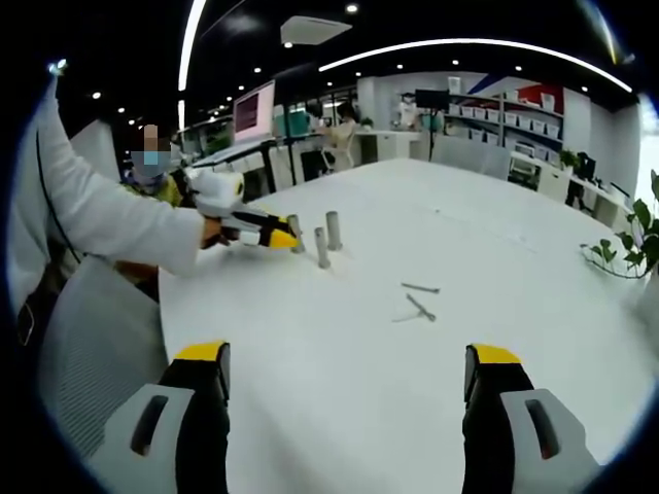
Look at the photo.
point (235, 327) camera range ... 9 in
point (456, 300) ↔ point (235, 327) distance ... 11 in
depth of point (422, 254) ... 13 in
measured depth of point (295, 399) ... 6 in
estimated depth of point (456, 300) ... 10 in
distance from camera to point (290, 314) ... 10 in
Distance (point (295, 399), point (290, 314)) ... 4 in
